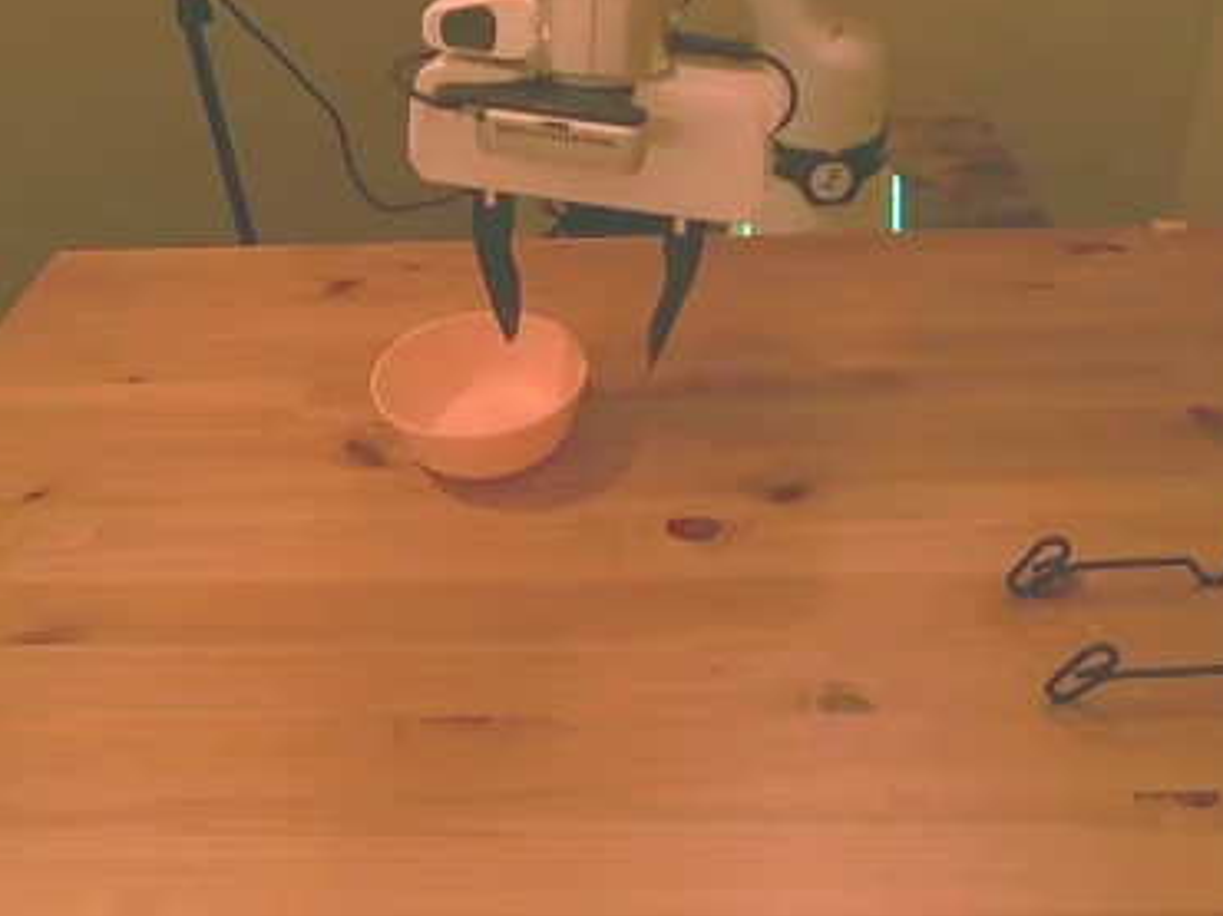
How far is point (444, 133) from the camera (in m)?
0.713
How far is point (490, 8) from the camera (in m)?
0.659
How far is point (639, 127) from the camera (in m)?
0.687
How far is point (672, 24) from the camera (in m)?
0.665
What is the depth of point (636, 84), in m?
0.674
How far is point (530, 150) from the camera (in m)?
0.705
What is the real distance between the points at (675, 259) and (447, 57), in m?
0.163
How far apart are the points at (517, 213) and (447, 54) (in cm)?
10.2
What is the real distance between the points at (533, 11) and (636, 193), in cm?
11.2
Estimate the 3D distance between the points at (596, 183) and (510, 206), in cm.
5.7
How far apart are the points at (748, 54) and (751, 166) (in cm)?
5.7
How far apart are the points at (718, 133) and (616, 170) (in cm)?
6.0
